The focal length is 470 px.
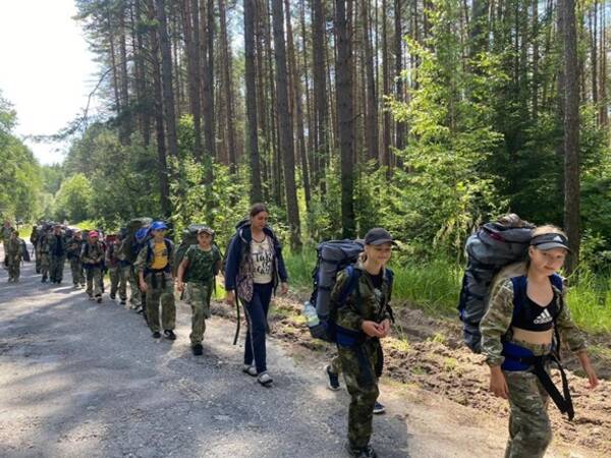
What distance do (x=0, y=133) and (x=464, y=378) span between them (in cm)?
6149

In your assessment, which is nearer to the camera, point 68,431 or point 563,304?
point 563,304

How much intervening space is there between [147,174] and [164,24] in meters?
6.33

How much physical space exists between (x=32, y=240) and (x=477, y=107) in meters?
16.7

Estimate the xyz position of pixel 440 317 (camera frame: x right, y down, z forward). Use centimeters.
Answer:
(214, 139, 749)

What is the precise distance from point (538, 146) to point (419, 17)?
1646 cm

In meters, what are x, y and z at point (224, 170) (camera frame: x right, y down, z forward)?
(-2.43, -1.76, 14.13)

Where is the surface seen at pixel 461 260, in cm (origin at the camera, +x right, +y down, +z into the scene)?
(308, 61, 934)

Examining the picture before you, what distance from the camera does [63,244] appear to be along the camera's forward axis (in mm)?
14939

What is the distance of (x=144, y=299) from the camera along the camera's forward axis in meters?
8.69

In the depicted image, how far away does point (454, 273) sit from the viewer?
8377 millimetres

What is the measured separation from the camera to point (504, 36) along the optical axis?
37.6 ft

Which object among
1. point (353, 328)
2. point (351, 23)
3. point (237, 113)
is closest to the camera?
point (353, 328)

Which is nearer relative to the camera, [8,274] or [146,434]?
[146,434]

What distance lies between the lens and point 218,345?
7.21 m

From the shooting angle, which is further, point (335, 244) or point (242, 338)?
point (242, 338)

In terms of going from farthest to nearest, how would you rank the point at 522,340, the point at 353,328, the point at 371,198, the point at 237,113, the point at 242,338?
the point at 237,113 → the point at 371,198 → the point at 242,338 → the point at 353,328 → the point at 522,340

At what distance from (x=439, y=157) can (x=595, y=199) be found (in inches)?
140

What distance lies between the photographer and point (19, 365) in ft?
20.6

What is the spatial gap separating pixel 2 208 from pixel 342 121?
179 feet

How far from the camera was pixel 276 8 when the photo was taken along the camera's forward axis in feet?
44.9

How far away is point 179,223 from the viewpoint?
581 inches

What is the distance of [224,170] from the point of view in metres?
14.1
